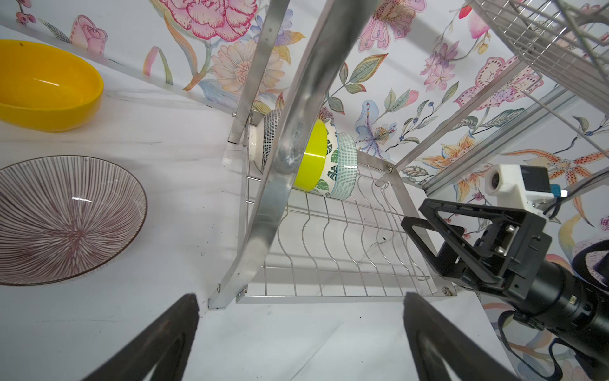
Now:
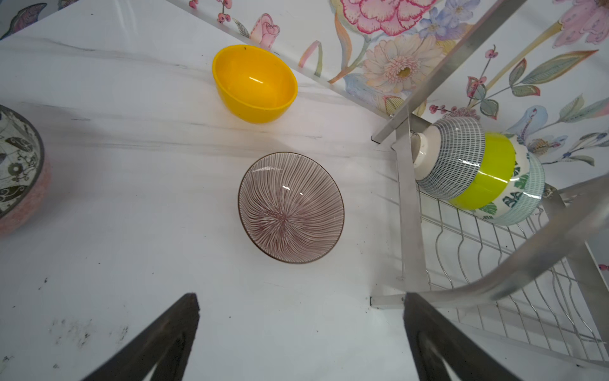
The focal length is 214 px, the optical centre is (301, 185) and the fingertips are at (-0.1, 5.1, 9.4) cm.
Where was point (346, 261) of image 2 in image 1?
[179, 267]
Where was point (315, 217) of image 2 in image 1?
[125, 226]
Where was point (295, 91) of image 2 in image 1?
[100, 90]
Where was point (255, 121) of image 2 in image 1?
[45, 128]
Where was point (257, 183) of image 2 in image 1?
[20, 198]
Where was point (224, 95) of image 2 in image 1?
out of view
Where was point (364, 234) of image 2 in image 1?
[209, 234]
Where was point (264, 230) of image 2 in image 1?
[34, 255]
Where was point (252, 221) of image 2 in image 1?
[8, 247]
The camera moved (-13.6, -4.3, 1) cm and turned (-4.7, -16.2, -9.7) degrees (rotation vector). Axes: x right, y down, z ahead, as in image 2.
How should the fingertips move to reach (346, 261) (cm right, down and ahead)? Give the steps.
Match in image 1: (179, 267)
Lens distortion: small
With the camera's turn undone = (179, 267) rotated by (4.7, 16.2, 9.7) degrees = (243, 226)
Shift in x = 243 - 346 = -103 px
Pixels from centre = 243 - 301 = -58 px
Depth = (focal length * move right - pixels from centre * move ahead) / shift = (214 * (-13.6) - (-58) * 1) / (-103) = (-2910.4 - (-58)) / (-103) = -2852.4 / (-103) = 27.7 cm
Right of the camera ≈ 5.8 cm
Down from the camera ≈ 9.2 cm
From the fingertips = (right, down, depth) - fingertips = (5.8, 9.2, 27.7) - (-0.1, 5.1, 9.4) = (5.9, 4.1, 18.3) cm
Between the fingers? no
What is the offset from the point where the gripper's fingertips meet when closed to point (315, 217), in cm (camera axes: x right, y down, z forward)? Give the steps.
Match in image 1: (125, 226)
Lens distortion: small
With the camera's turn undone = (125, 226) rotated by (4.7, 16.2, 9.7) degrees = (208, 182)
Shift in x = 208 - 315 = -107 px
Pixels from centre = 208 - 301 = -93 px
Depth = (focal length * move right - pixels from centre * move ahead) / shift = (214 * (-13.6) - (-93) * 1) / (-107) = (-2910.4 - (-93)) / (-107) = -2817.4 / (-107) = 26.3 cm
Right of the camera ≈ 1.7 cm
Down from the camera ≈ 3.7 cm
From the fingertips = (right, down, depth) - fingertips = (1.7, 3.7, 26.3) - (-0.1, 5.1, 9.4) = (1.8, -1.4, 16.9) cm
Between the fingers? no
